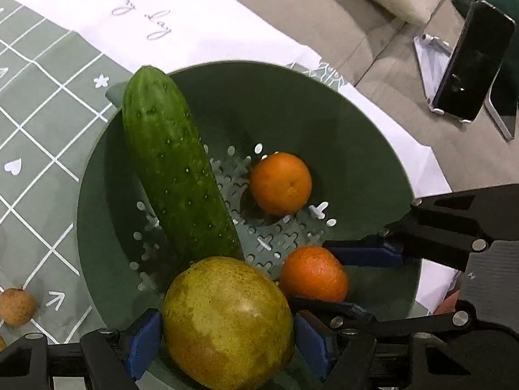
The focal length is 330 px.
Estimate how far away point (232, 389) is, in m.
0.13
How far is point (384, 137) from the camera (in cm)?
19.2
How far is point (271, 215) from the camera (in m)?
0.25
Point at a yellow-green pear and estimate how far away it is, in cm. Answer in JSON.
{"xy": [230, 325], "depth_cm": 12.8}
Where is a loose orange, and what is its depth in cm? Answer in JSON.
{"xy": [281, 183], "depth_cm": 21.9}
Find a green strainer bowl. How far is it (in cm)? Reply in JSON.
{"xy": [341, 127], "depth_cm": 20.6}
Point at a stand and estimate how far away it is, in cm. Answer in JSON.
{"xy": [433, 67], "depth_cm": 34.0}
